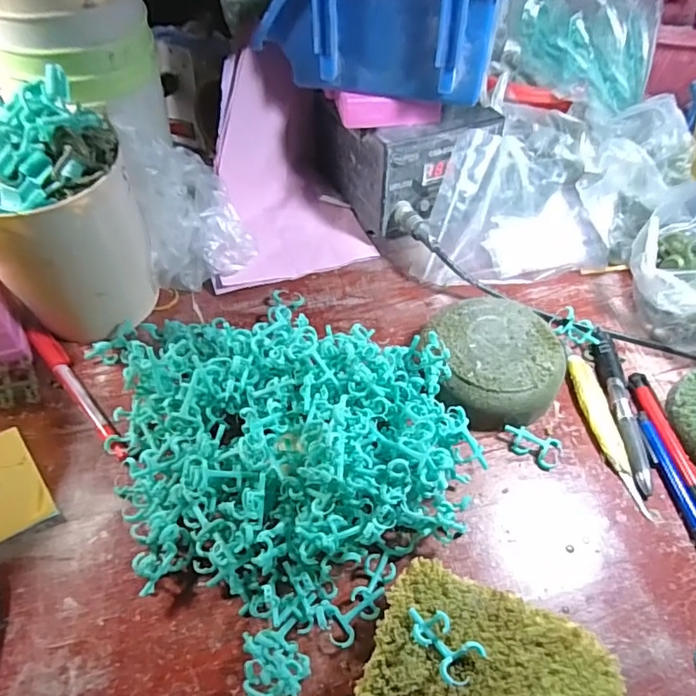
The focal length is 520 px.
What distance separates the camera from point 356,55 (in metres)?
0.417

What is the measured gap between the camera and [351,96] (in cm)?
43.0

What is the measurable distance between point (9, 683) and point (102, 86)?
1.219ft

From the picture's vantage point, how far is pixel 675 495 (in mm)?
328

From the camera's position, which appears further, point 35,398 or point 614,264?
point 614,264

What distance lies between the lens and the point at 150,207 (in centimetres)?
41.7

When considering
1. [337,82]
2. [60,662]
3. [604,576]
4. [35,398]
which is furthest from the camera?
[337,82]

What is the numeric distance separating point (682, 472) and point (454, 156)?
11.69 inches

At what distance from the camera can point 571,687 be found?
0.731 ft

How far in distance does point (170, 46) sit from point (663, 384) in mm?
511

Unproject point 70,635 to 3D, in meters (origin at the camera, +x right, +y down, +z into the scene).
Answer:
(-0.153, 0.160, 0.267)

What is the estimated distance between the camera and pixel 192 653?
0.262 m

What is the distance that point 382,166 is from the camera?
17.19 inches

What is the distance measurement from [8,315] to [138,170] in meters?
0.139

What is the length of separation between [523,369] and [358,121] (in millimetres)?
235

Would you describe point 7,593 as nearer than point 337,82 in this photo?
Yes

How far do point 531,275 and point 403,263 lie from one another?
4.46 inches

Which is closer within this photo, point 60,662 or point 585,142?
point 60,662

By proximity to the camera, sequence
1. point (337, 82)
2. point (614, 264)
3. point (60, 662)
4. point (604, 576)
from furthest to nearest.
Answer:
1. point (614, 264)
2. point (337, 82)
3. point (604, 576)
4. point (60, 662)

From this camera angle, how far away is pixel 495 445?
357mm

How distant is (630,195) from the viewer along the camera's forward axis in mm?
467

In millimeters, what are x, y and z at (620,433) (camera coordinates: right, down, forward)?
(196, 64, 358)

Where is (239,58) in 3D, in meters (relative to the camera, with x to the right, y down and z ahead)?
(-0.081, -0.212, 0.440)
